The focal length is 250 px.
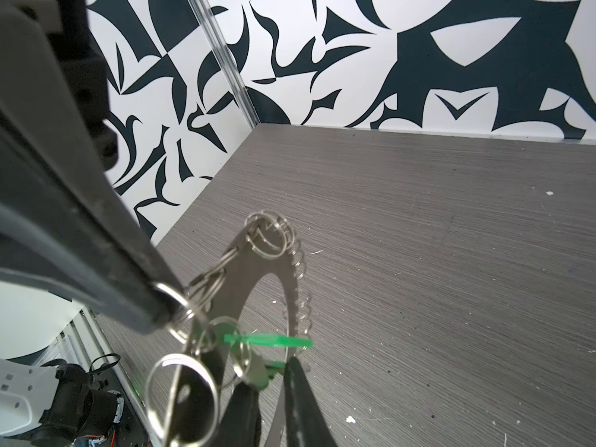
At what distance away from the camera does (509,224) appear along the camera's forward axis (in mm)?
406

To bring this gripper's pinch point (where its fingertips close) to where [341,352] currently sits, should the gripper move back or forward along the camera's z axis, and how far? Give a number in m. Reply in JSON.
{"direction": "forward", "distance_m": 0.275}

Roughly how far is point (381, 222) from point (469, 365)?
23.0 centimetres

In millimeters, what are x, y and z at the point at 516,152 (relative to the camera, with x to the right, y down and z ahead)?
(375, -116, 476)

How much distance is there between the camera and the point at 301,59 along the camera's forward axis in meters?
0.632

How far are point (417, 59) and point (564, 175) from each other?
29.9cm

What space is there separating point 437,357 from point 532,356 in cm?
9.5

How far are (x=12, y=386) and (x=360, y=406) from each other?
427mm

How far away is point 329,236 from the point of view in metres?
0.490

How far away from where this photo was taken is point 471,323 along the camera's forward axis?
346 mm

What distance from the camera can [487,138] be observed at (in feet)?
1.747

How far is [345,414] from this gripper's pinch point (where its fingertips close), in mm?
302

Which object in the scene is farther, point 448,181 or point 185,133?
point 185,133

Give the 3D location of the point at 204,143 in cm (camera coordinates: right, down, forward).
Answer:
(-30.0, -23.4, 76.4)

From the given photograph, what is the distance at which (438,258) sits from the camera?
1.333 ft

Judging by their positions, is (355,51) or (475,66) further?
(355,51)

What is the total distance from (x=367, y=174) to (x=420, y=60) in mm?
218

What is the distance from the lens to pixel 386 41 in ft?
1.686

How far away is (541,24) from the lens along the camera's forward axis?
40.2 cm

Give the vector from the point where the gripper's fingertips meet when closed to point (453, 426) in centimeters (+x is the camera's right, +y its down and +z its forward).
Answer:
(18.2, 16.0, 20.1)

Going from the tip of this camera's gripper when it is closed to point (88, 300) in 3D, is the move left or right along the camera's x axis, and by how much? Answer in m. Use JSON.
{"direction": "left", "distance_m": 0.046}

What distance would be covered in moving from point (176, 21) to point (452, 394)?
887 mm

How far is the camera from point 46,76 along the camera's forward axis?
5.5cm

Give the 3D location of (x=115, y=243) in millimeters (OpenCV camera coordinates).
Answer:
(-45, 4, 57)

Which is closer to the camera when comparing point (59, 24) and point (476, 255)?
point (59, 24)

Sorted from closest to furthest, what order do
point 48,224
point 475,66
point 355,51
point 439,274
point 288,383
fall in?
point 48,224
point 288,383
point 439,274
point 475,66
point 355,51

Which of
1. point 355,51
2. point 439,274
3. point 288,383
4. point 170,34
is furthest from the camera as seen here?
point 170,34
